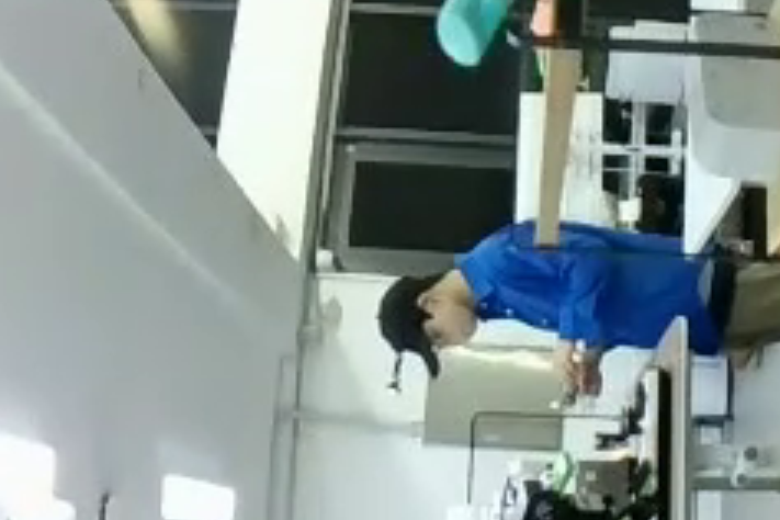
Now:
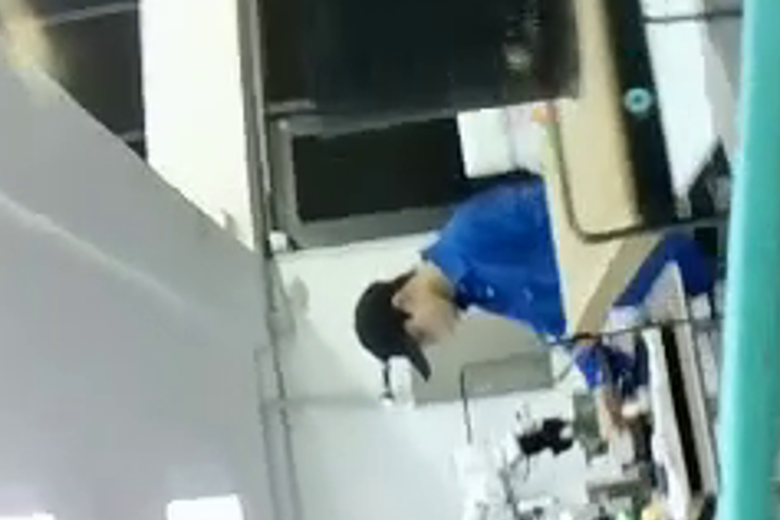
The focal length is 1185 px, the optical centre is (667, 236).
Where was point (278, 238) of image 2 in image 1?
[324, 255]
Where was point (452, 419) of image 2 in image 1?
[456, 461]
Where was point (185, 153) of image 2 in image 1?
[252, 156]
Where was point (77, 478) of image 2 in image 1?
[84, 424]
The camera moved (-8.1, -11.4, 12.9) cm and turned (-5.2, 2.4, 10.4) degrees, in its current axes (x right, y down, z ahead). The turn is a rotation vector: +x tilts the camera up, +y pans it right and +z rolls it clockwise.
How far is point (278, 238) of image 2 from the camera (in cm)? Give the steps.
Same point in image 1: (324, 255)
Lens distortion: too large to triangulate
Estimated depth ≈ 604.5 cm
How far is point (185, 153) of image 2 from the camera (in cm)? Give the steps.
Same point in image 1: (252, 156)
Lens distortion: too large to triangulate
Estimated depth ≈ 563.8 cm
